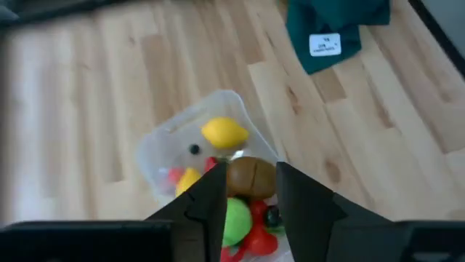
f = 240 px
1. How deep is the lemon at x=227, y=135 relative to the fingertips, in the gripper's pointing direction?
19 centimeters.
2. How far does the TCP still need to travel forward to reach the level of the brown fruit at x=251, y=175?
15 centimeters.
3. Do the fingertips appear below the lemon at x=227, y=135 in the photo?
Yes.
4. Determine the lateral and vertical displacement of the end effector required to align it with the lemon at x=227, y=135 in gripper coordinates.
It's 2 centimeters to the left and 5 centimeters down in the gripper's frame.
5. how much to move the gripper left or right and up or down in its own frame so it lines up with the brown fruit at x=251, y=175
1 centimeter to the right; 9 centimeters down.
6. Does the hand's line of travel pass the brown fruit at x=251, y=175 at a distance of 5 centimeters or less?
No.
